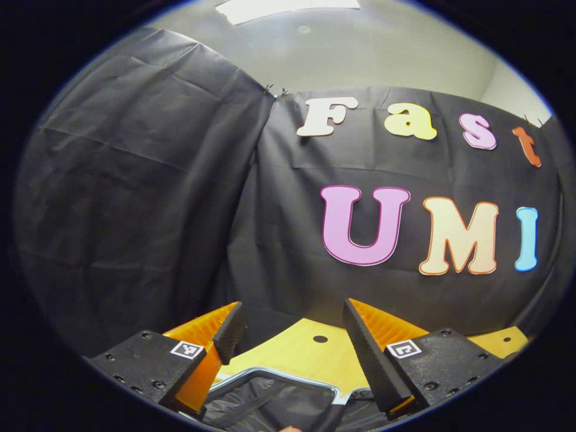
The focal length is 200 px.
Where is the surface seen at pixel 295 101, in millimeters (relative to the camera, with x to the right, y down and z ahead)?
(36, -746, 917)

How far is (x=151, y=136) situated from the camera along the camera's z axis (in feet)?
1.430

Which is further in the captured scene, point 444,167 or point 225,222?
point 225,222

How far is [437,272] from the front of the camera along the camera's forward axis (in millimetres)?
486

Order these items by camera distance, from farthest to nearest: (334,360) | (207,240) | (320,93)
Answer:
(320,93) > (207,240) > (334,360)

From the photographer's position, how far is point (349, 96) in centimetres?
77.3

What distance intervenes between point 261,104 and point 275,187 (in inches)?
23.42

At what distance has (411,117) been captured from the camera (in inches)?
24.18

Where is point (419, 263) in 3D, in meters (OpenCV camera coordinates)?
(0.447, 0.182, 0.524)

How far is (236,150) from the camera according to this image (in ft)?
2.651

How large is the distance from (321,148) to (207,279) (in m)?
0.789

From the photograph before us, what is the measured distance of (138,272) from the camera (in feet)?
1.410

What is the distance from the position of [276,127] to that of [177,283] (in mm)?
938

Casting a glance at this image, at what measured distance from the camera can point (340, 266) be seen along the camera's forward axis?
66.9 cm

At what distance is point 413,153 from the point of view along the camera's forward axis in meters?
0.594

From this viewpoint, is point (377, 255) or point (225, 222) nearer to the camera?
point (377, 255)

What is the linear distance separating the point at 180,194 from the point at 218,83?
579 mm
